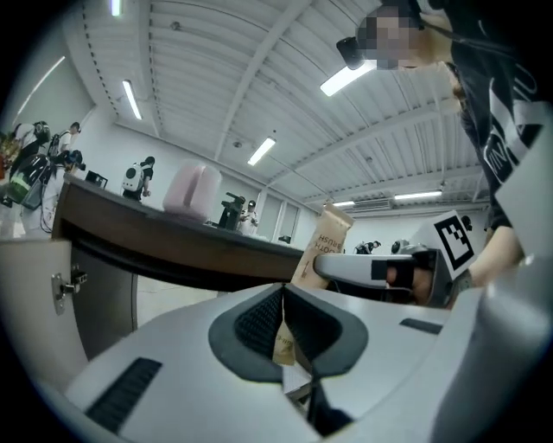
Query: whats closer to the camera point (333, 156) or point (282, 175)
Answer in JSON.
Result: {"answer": "point (333, 156)"}
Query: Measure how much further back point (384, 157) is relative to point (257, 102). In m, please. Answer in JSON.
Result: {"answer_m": 0.35}
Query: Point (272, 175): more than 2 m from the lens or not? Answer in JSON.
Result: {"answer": true}
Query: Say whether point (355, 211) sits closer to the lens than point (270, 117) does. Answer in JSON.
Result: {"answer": false}
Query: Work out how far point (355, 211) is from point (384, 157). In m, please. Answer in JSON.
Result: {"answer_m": 2.34}
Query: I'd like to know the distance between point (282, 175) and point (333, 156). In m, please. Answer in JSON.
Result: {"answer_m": 1.54}
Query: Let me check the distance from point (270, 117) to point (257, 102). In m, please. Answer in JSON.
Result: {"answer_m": 0.35}
